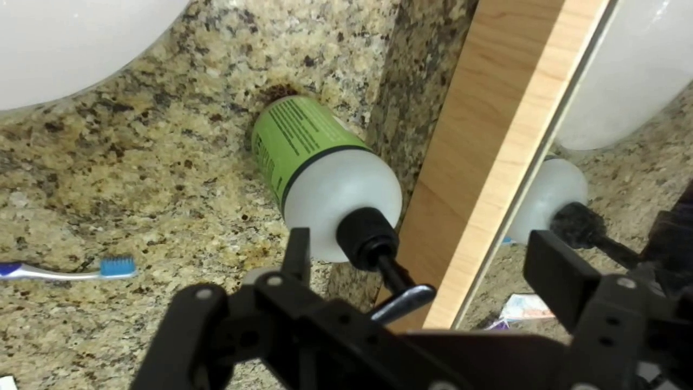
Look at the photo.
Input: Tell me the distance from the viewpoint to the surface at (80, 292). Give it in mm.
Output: It's 305 mm away.
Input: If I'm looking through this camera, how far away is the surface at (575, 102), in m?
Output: I'd estimate 0.426 m.
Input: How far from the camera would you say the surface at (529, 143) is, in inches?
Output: About 7.7 in from the camera.
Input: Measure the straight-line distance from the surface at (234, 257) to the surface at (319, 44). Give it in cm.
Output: Looks like 18.9 cm.
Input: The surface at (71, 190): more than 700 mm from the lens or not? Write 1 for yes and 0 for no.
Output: 0
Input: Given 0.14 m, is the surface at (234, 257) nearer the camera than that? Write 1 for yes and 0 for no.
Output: 0
